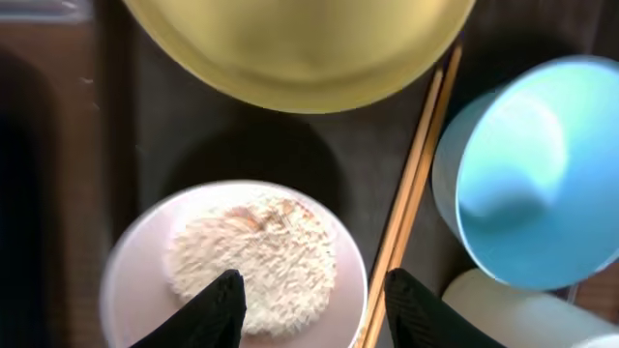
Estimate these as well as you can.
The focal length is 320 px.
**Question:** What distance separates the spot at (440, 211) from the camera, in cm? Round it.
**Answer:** Close to 20 centimeters.

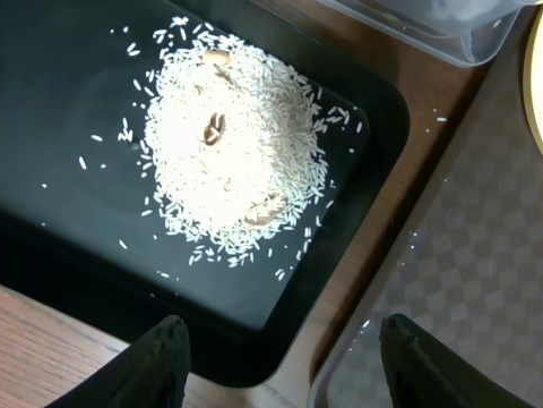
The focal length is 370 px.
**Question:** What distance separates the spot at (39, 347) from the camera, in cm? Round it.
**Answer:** Close to 25 centimeters.

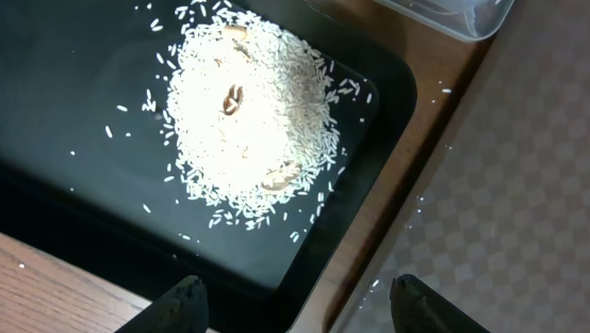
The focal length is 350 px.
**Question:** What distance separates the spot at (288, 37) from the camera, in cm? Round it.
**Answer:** Close to 22 centimeters.

